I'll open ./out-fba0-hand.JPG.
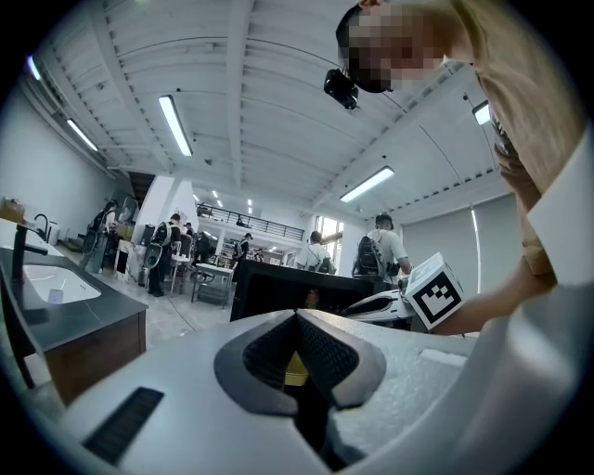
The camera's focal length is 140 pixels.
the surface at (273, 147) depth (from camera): 7.0 feet
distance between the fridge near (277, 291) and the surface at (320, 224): 14.3 feet
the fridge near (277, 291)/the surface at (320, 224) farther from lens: The surface at (320, 224)
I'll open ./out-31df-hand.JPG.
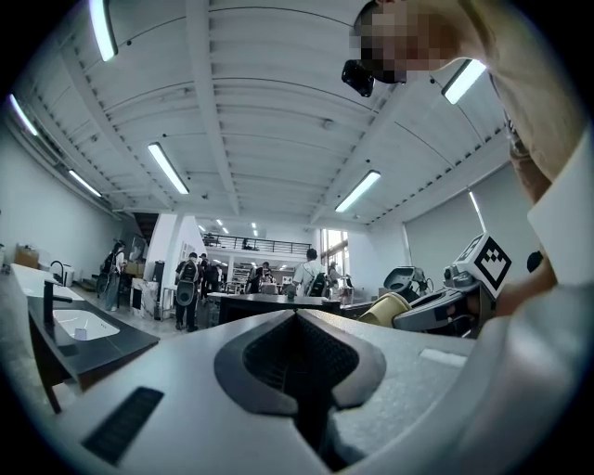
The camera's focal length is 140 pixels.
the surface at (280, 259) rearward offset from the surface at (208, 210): 4.1 feet
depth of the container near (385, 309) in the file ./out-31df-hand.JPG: 0.6 feet
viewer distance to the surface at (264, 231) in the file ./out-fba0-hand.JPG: 14.4 feet
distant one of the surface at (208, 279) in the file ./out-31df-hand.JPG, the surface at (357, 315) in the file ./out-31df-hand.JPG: The surface at (208, 279) in the file ./out-31df-hand.JPG
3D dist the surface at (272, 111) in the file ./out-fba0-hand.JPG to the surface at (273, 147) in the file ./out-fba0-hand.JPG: 2.2 feet
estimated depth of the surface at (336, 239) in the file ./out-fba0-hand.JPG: 14.7 feet
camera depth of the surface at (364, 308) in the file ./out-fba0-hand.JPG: 0.8 feet
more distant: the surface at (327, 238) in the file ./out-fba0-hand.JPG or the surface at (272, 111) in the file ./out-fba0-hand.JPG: The surface at (327, 238) in the file ./out-fba0-hand.JPG
